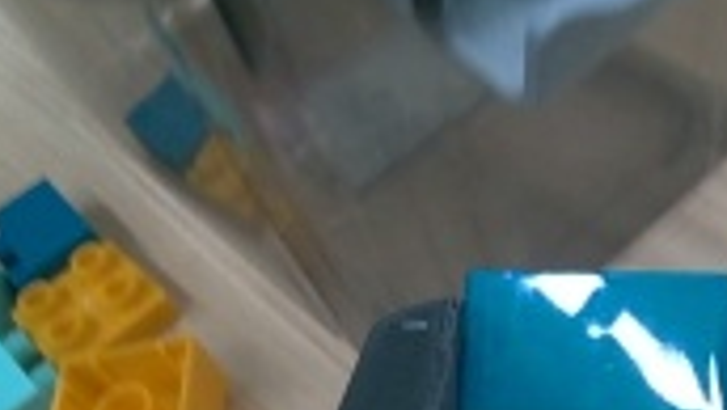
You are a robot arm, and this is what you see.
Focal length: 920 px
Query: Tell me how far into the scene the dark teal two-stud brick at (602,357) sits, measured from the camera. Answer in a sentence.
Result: The depth is 9.1 centimetres.
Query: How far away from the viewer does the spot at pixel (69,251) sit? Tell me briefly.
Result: Around 26.0 centimetres.
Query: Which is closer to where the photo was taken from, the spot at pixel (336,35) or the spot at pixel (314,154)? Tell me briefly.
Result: The spot at pixel (336,35).
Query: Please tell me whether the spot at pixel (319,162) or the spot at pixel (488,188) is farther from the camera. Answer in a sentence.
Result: The spot at pixel (488,188) is the farther one.
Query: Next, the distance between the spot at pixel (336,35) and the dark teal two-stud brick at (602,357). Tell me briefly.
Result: approx 5.7 centimetres
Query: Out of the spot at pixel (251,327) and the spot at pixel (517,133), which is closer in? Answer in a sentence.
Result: The closer one is the spot at pixel (517,133).
